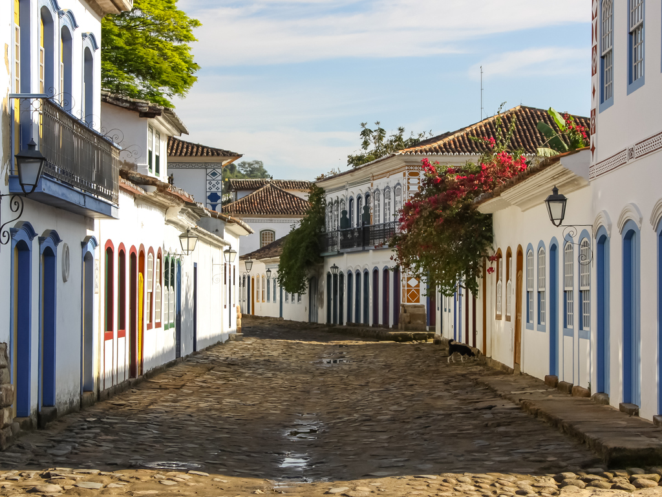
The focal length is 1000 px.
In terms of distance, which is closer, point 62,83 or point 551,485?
point 551,485

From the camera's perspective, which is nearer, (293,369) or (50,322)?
(50,322)

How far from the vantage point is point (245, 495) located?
8178mm

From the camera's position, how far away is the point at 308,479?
906cm

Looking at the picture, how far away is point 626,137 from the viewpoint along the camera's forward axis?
12188mm

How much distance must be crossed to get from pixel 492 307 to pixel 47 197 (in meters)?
13.1

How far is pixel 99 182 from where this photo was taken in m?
13.1

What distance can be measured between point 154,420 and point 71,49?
5.01 meters

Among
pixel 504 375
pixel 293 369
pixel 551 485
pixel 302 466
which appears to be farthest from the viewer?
pixel 293 369

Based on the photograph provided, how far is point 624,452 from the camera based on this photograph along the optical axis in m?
9.03

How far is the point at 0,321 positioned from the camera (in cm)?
1016

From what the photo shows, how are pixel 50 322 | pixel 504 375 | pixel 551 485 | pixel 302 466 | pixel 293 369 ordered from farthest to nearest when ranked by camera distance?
1. pixel 293 369
2. pixel 504 375
3. pixel 50 322
4. pixel 302 466
5. pixel 551 485

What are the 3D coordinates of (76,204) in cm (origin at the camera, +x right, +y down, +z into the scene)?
(-302, -53, 1187)

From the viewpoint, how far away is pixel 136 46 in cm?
3033

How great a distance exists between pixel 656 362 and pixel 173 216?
1259 cm

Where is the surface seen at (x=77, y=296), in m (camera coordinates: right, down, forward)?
(-3.44, 0.64, 13.56)

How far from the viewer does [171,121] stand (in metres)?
24.4

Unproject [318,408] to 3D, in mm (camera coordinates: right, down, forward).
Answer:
(-188, 2393, 14953)

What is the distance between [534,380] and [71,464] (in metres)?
9.78

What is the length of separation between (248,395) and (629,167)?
754 centimetres

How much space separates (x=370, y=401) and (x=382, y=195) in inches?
950

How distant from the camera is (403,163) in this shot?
3666cm

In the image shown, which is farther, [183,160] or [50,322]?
[183,160]
